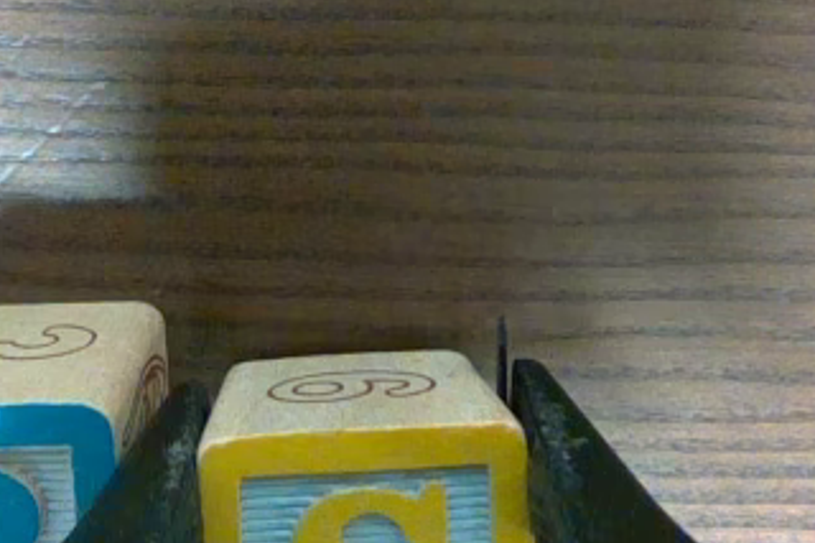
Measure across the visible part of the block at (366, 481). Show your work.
Actual size ~ 2.9 cm
Edges: (202, 481), (525, 481)
Size in pixels = 525 - 202 = 323 px
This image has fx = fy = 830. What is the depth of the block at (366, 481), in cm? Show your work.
Depth = focal length * actual size / size in pixels = 830 * 2.9 / 323 = 7.5 cm
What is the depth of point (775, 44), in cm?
10.4
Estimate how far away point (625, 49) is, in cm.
10.4
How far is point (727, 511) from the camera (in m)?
0.112
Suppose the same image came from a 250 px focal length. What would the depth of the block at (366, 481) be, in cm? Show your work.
Depth = focal length * actual size / size in pixels = 250 * 2.9 / 323 = 2.2 cm
